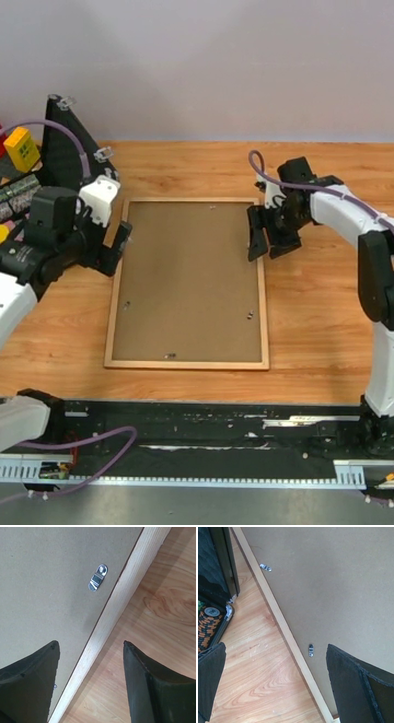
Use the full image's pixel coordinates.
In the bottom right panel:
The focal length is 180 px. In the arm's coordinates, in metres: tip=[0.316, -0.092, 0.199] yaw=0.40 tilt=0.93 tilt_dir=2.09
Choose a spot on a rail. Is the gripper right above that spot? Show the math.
Rail: at (280, 625)
Going straight down, the gripper lands at: (290, 638)
Offset right in the picture ≈ -0.021 m
Offset up in the picture ≈ 0.024 m
Picture right, in the arm's axes = (cos(yaw), sin(yaw)) = (cos(0.40), sin(0.40)) = (0.921, 0.389)
Picture up, in the arm's axes = (-sin(yaw), cos(yaw)) = (-0.389, 0.921)
Move = offset right · picture right + offset up · picture up = -0.021 · (0.921, 0.389) + 0.024 · (-0.389, 0.921) = (-0.029, 0.014) m
Goal = tip + move = (0.316, -0.092) + (-0.029, 0.014) = (0.287, -0.078) m
Distance to move = √((-0.029)² + 0.014²) = 0.032 m
Lined up (within 0.02 m)? 0.032 ≥ 0.02, so no
